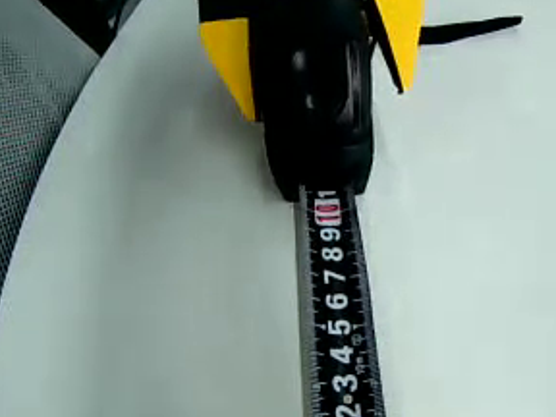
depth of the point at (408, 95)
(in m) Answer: Roughly 0.214 metres
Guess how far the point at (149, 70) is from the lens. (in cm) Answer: Roughly 28.7 centimetres
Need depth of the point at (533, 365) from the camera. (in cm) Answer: Roughly 11.6 centimetres
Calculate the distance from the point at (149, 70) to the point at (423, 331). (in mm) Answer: Roughly 262 millimetres
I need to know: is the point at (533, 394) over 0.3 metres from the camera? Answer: Nope
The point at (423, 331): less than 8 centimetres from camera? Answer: Nope
